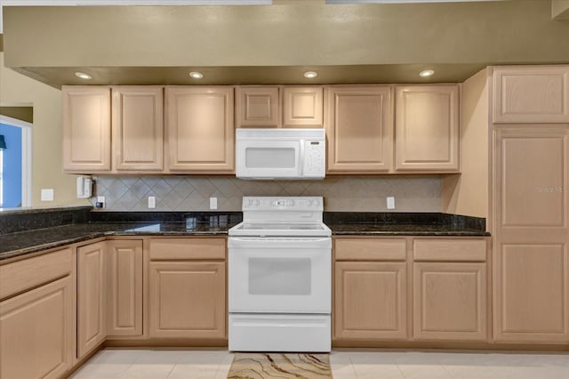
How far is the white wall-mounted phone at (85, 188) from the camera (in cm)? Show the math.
Opposite edges: (84, 175), (84, 198)
True size across the line of sight ≈ 20.7 cm
Size in pixels = 198 - 175 = 23 px
Focal length ≈ 320 px
Distance = focal length * true size / size in pixels = 320 * 20.7 / 23 = 288.0 cm
